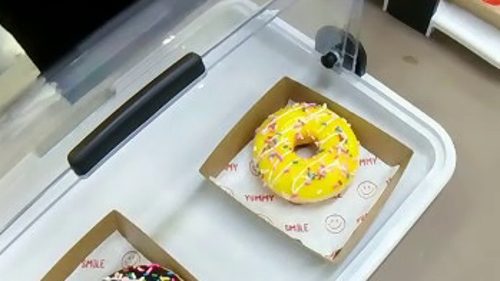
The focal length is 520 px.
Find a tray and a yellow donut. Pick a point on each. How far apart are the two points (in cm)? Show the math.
Tray: pixel (188, 217), depth ≈ 45.0 cm
Yellow donut: pixel (303, 181), depth ≈ 43.3 cm
Difference in the image plane ≈ 10.4 cm
Depth difference = 45.0 − 43.3 = 1.7 cm
Total distance = √(difference in the image plane² + depth difference²) = √(10.4² + 1.7²) = 10.5 cm
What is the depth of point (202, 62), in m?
0.292
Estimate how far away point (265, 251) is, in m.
0.438
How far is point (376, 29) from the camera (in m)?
0.551
